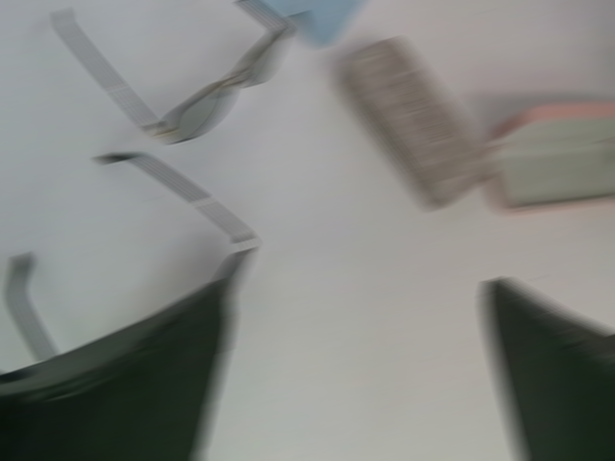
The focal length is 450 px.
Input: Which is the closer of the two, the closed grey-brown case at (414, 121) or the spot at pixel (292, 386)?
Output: The spot at pixel (292, 386).
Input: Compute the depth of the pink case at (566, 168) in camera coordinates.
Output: 43.7 centimeters.
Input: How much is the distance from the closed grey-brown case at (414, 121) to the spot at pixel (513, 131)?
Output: 8.8 centimeters.
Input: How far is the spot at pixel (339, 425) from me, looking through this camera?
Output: 33.3 centimeters.
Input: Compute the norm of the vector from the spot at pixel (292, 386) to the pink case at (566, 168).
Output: 34.5 centimeters.
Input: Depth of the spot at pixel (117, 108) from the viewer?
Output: 39.5 centimeters.
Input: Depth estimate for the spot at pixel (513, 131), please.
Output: 37.7 centimeters.
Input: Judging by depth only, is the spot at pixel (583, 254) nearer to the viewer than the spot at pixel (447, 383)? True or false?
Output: False.
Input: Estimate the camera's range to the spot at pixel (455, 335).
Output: 36.6 centimeters.
